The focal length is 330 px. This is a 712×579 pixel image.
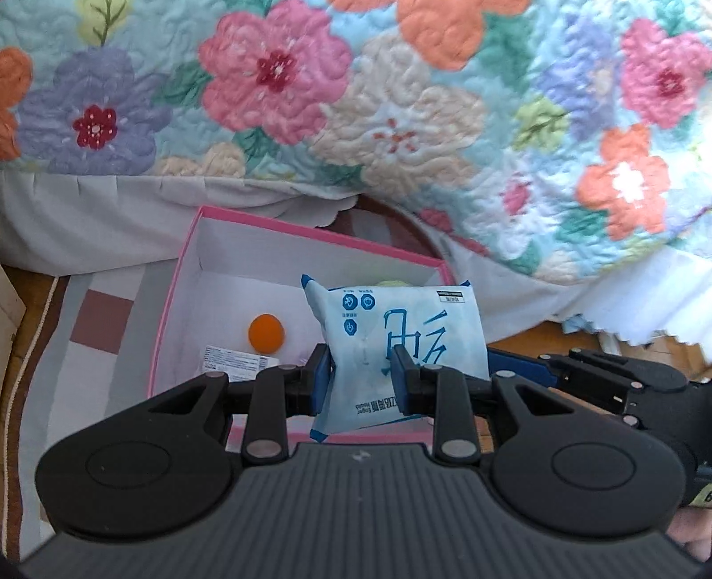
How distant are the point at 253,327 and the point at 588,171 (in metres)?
0.410

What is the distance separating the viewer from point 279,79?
0.271m

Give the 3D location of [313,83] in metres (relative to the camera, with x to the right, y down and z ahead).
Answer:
(-0.041, -0.171, 0.262)

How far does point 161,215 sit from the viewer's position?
0.319m

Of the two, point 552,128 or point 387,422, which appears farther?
point 552,128

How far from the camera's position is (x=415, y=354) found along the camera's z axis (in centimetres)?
16.2

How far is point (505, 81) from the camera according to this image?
23.3 cm

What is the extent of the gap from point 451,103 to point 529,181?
0.147m

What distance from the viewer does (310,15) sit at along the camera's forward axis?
8.70 inches

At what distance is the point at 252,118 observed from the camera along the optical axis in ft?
0.996

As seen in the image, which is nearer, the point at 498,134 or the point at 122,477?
the point at 122,477

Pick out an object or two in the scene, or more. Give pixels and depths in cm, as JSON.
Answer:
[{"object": "pink box", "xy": [176, 285], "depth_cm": 24.7}, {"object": "floral quilt", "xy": [401, 112], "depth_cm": 25.8}, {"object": "flat white packet", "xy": [236, 362], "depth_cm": 30.4}, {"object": "checked rug", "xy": [89, 321], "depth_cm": 27.4}, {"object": "orange ball", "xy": [266, 332], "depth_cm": 32.4}]

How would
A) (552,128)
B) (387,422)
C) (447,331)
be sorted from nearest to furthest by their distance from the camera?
(387,422), (447,331), (552,128)

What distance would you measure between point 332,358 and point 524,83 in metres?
0.287

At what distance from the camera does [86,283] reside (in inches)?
11.58

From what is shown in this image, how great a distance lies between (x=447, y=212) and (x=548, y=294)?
8.07 inches

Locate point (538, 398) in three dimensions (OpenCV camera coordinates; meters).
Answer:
(0.050, 0.034, 0.077)

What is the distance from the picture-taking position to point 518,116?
270 millimetres
